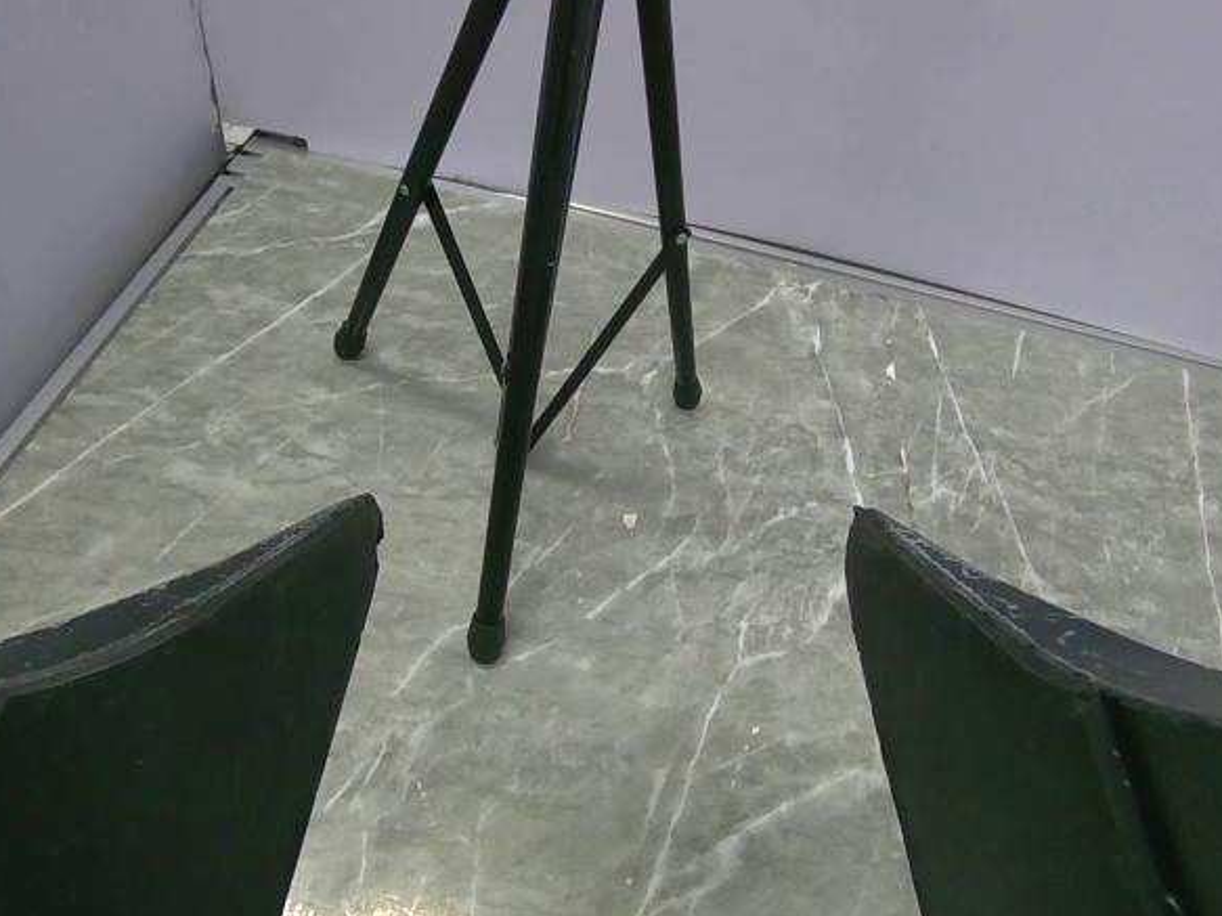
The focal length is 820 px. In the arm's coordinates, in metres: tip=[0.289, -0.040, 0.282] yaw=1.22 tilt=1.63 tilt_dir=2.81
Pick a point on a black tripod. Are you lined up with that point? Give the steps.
Black tripod: pixel (577, 1)
Spot straight below the gripper: (483, 889)
Offset right in the image ≈ -0.023 m, ignoring height (the point only appears right of the landing spot because of the viewpoint)
Offset up in the image ≈ 0.193 m
Image right, in the arm's axes = (cos(yaw), sin(yaw)) = (cos(1.22), sin(1.22)) = (0.344, 0.939)
Image up, in the arm's axes = (-sin(yaw), cos(yaw)) = (-0.939, 0.344)
Move = offset right × image right + offset up × image up = -0.023 × (0.344, 0.939) + 0.193 × (-0.939, 0.344) = (-0.189, 0.045) m
New position = tip + move = (0.289, -0.040) + (-0.189, 0.045) = (0.100, 0.005) m
Distance to move = √((-0.189)² + 0.045²) = 0.194 m
Lined up (within 0.02 m)? 0.194 ≥ 0.02, so no
